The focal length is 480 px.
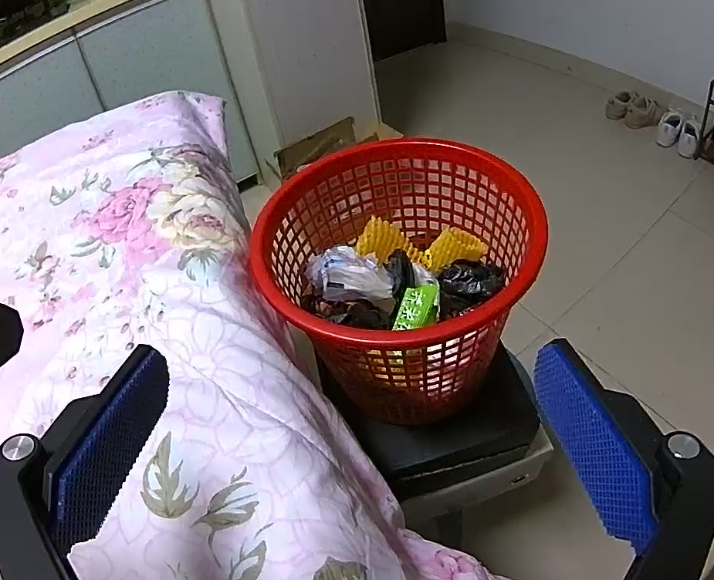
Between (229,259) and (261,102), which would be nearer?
(229,259)

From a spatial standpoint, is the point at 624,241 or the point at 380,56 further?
the point at 380,56

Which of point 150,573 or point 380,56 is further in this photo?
point 380,56

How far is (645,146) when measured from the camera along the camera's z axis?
1.395 metres

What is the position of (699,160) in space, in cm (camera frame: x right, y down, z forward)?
(120.1, -40.3, 129.7)

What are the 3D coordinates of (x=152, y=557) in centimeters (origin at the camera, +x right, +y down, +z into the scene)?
(-8.9, 12.3, 17.4)

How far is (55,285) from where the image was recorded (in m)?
0.311

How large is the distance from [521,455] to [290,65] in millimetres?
1026

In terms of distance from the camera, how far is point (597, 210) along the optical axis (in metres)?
1.238

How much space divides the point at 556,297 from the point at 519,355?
0.625 feet

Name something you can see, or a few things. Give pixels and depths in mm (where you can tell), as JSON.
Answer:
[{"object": "red mesh basket", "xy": [511, 207]}, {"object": "white plastic bag", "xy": [349, 275], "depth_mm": 351}, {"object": "green wrapper", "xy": [414, 308], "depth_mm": 345}, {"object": "dark stool", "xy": [465, 443], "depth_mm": 403}]

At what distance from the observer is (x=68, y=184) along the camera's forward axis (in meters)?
0.413

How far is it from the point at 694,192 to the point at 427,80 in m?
1.253

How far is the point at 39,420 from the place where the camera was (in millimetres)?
228

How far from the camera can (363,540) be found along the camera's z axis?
18.2 centimetres

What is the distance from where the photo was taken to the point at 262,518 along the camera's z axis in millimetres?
187

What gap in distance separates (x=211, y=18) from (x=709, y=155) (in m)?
1.676

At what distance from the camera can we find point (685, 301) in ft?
3.193
